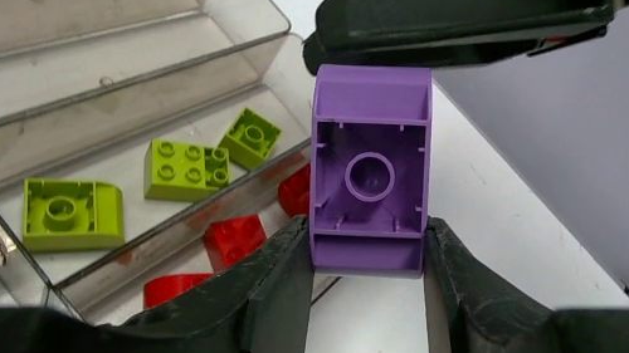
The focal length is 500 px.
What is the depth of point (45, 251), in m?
0.257
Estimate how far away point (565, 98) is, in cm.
53.3
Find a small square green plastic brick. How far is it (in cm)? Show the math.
Pixel: (71, 215)
Opposite edges: (73, 181), (73, 250)
Size in the image = 250 - 181 = 69 px
True size ~ 3.7 cm
Distance from the camera = focal length * true size / size in the image = 500 * 3.7 / 69 = 26.8 cm
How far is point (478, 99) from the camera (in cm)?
58.4
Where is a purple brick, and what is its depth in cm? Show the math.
Pixel: (372, 112)
Opposite edges: (366, 274), (373, 68)
Size in the image = sqrt((373 - 366)**2 + (274 - 68)**2) = 206 px
True size ~ 5.7 cm
Distance from the camera = focal length * true size / size in the image = 500 * 5.7 / 206 = 13.8 cm
